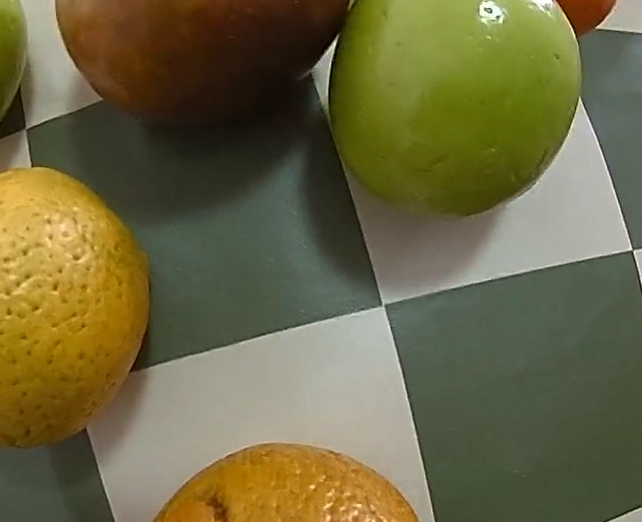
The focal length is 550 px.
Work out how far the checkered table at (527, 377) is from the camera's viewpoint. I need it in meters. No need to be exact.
About 0.13 m.
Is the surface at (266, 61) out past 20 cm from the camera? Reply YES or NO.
NO.
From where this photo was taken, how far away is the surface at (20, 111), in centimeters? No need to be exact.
About 13 cm.
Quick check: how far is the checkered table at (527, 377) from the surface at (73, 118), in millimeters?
About 132 mm.
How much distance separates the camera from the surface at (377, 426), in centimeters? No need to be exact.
About 12 cm.
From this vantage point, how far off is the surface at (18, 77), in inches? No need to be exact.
About 4 in.
